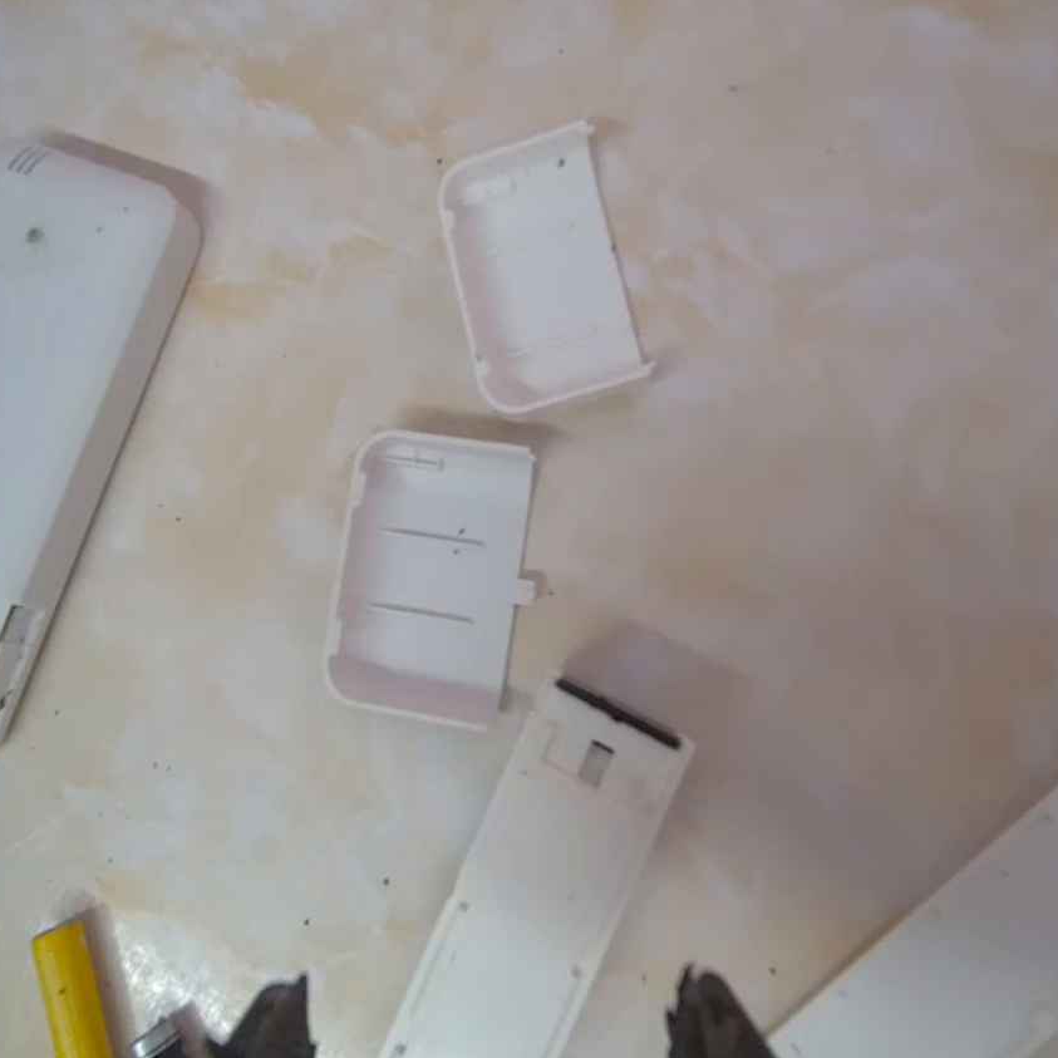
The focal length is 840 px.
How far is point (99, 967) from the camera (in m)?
0.185
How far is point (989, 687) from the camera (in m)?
0.165
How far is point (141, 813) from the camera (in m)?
0.188
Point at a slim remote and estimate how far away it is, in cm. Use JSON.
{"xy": [535, 904], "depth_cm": 15.0}
